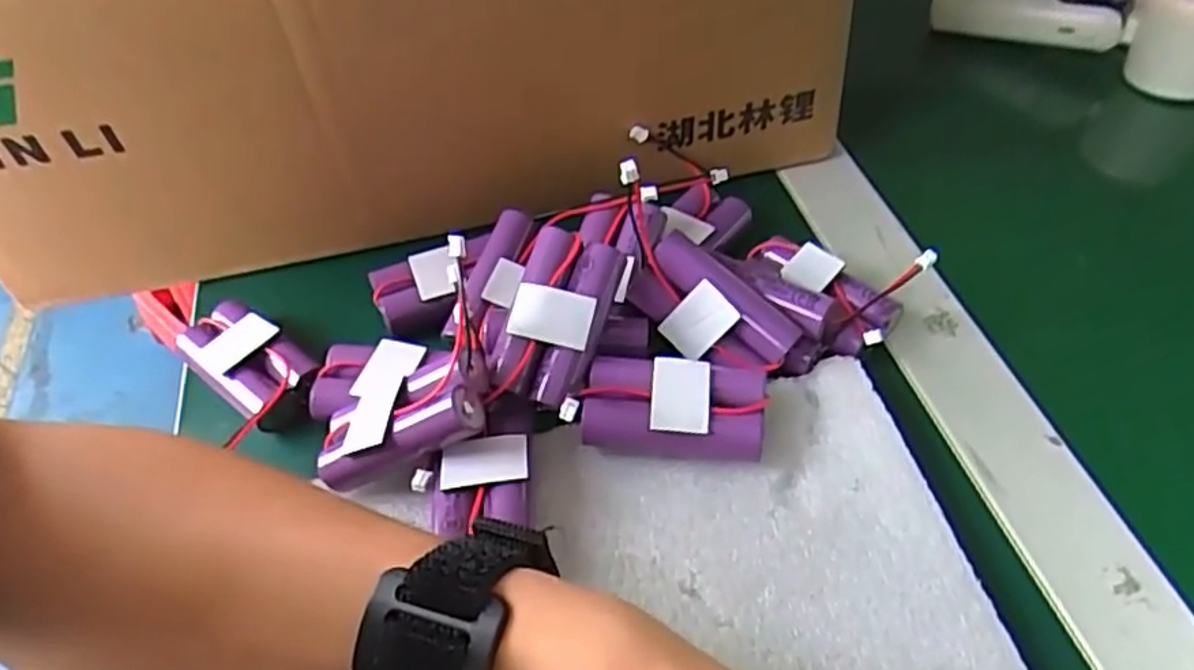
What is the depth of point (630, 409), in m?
0.30
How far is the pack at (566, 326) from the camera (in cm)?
31.4
